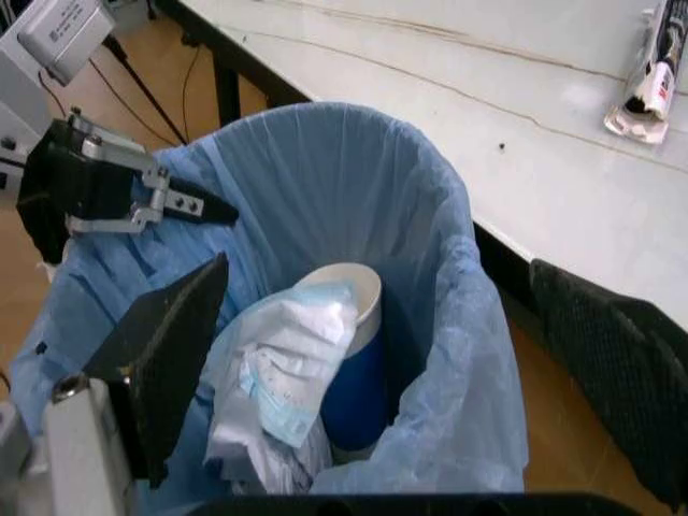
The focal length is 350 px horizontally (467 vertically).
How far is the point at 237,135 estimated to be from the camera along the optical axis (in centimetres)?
27.2

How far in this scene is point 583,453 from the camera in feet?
2.96

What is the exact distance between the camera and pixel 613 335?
85 millimetres

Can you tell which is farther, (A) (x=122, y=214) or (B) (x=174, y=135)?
(B) (x=174, y=135)

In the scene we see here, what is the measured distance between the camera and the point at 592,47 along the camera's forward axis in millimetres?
363

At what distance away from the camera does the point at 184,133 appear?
1729mm

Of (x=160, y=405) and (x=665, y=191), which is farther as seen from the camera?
(x=665, y=191)

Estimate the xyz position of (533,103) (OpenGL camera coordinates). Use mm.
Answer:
(174, 106, -315)

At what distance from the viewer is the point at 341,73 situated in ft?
1.20

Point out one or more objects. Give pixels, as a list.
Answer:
- pale mask (280, 376)
- paper cup (349, 356)

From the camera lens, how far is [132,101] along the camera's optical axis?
1.82m

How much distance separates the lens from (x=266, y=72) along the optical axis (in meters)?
0.39

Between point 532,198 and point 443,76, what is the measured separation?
0.484 feet

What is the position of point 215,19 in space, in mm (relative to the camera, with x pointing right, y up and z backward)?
(-172, 242, -465)

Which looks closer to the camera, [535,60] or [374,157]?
[374,157]

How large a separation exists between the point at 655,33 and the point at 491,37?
14.3 cm

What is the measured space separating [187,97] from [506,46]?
6.341 feet

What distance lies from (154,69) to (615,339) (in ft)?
8.32
